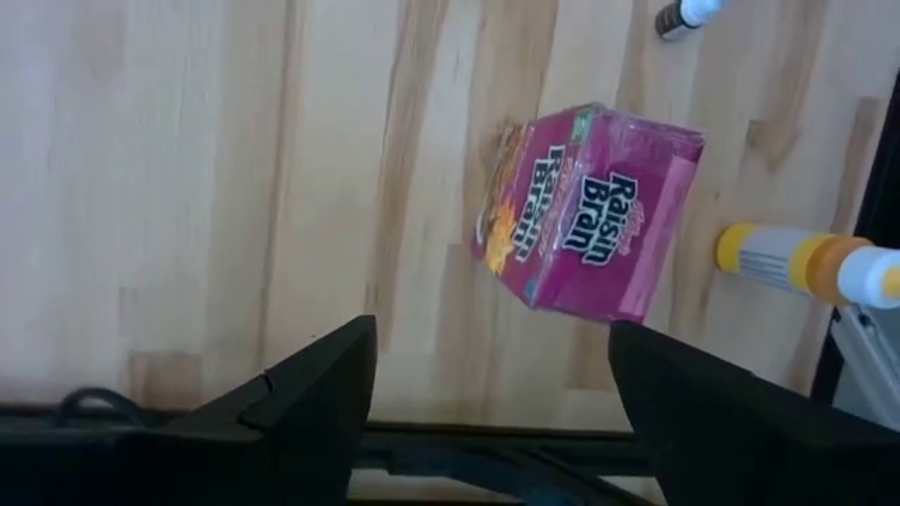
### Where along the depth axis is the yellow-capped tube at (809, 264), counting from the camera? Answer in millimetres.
228

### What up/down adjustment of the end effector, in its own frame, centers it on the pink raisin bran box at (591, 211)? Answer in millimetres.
20 up

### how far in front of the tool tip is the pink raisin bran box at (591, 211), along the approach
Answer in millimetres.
45

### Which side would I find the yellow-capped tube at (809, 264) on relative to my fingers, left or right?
right

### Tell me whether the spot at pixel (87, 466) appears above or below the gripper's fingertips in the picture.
below

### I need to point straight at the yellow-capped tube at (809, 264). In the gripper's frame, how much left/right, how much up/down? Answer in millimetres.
169 right; 26 down

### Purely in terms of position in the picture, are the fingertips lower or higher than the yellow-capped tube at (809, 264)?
lower

